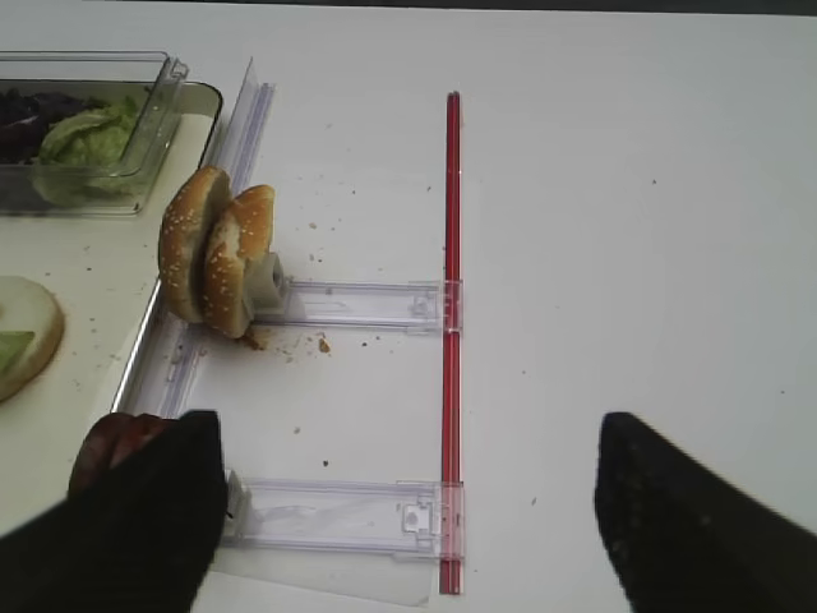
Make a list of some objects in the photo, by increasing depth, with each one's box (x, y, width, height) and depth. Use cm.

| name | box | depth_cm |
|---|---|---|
| clear plastic rail | [222, 471, 243, 88] | 32.8 |
| red strip | [440, 92, 21, 503] | 35.6 |
| green lettuce | [0, 331, 34, 43] | 36.8 |
| clear plastic rail | [254, 281, 208, 52] | 41.0 |
| metal tray | [0, 83, 222, 450] | 42.4 |
| clear plastic container | [0, 52, 188, 163] | 47.4 |
| green lettuce | [34, 97, 110, 107] | 47.8 |
| clear plastic rail | [214, 60, 60, 133] | 49.7 |

